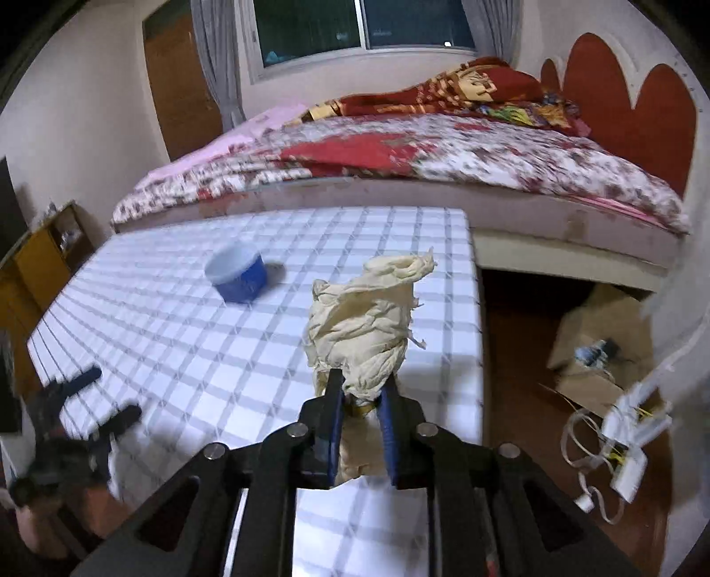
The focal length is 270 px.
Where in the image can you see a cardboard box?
[598, 337]

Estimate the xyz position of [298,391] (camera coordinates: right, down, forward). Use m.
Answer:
(-0.052, 0.075, 0.227)

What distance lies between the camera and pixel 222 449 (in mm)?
62

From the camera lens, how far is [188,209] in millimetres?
614

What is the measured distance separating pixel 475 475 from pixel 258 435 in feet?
0.63

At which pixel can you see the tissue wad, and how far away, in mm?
(361, 328), 114 mm

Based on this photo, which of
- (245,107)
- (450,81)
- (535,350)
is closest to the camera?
(535,350)

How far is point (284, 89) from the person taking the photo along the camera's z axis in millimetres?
1492

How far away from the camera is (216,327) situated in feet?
0.99

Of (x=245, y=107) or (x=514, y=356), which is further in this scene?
(x=245, y=107)

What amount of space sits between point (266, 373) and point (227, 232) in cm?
36.3

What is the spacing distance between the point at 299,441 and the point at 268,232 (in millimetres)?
440

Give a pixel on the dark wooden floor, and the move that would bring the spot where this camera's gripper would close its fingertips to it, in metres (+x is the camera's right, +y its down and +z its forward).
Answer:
[524, 355], offset (0.489, 0.108, 0.558)

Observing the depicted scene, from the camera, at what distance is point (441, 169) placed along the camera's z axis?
435 mm

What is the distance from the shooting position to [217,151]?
0.80m

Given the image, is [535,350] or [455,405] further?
[535,350]

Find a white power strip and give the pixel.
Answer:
(634, 448)

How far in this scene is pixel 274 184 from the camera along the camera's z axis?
0.54 meters

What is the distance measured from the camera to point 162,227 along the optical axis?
0.60 m

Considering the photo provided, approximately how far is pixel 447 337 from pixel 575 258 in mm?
506

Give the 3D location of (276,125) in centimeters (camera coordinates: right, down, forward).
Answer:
(-39.7, -88.5, 108.2)

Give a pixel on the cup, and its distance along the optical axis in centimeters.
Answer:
(240,273), 29.4 centimeters
